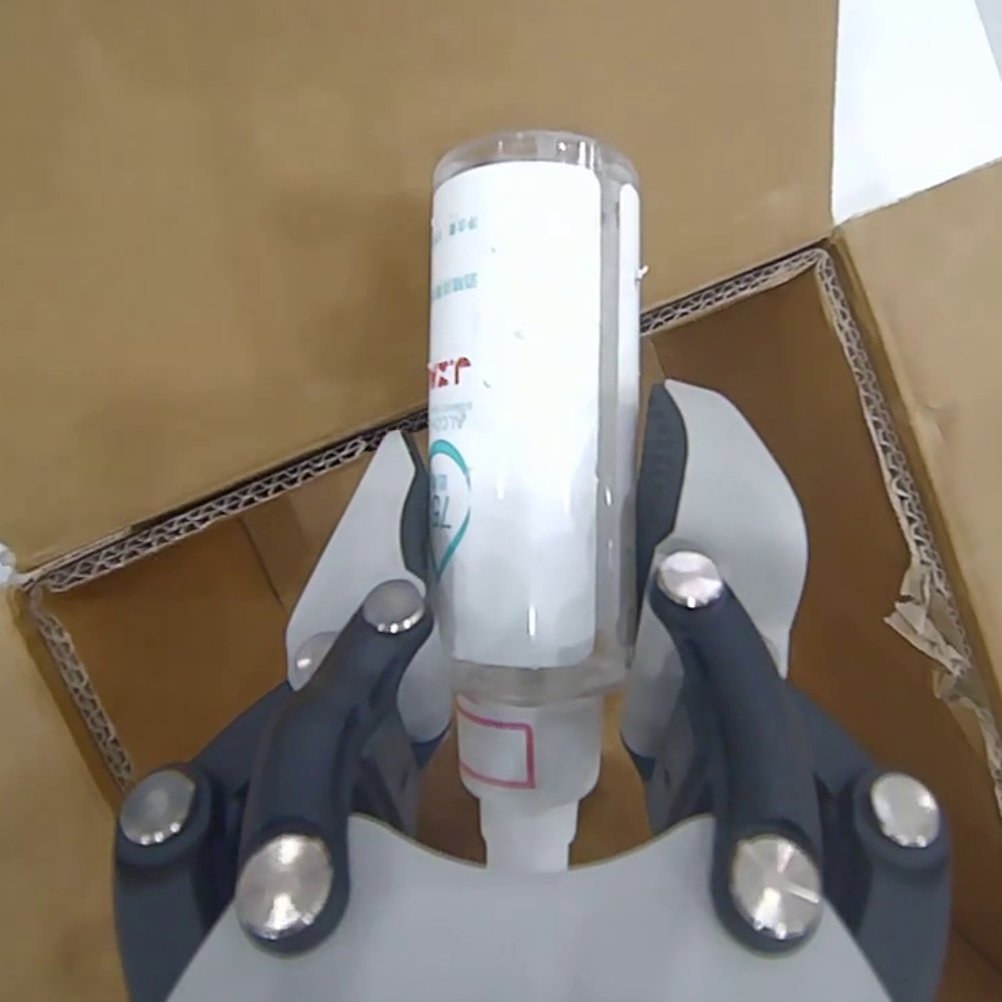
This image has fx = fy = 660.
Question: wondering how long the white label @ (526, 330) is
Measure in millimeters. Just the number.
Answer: 78

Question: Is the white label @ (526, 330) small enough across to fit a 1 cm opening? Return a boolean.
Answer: False

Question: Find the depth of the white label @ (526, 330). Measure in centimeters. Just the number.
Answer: 10.2

